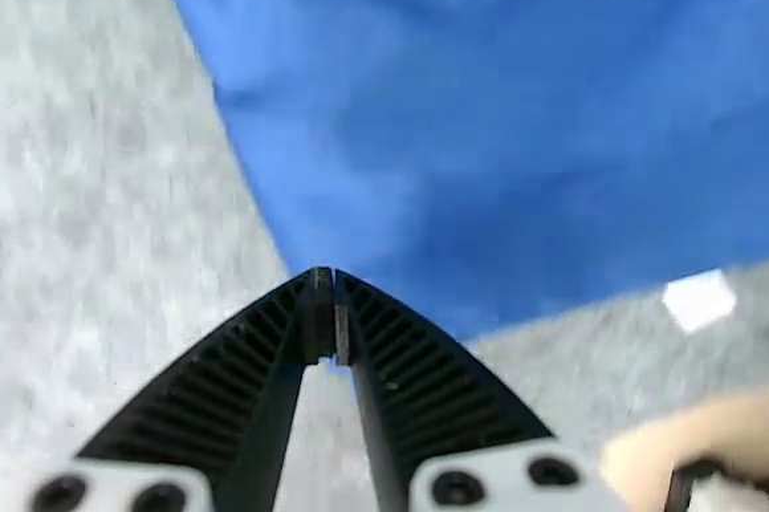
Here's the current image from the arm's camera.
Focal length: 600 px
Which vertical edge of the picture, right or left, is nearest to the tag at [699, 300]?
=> right
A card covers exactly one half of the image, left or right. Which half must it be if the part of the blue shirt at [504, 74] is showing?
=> left
